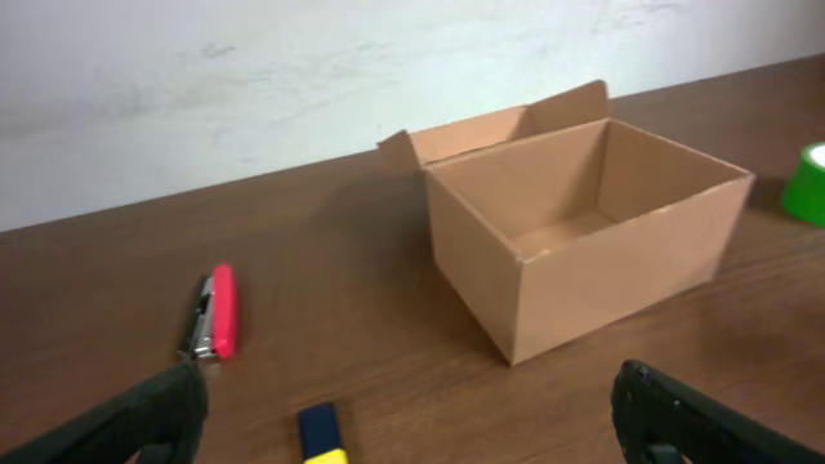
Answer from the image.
**camera to the box at 585,210 distance pls**
44.0 cm

**Where along the depth axis is the red stapler at 210,335, counting from the camera?**
33.4 cm

**What's the box at 585,210's width?**
22.3 cm

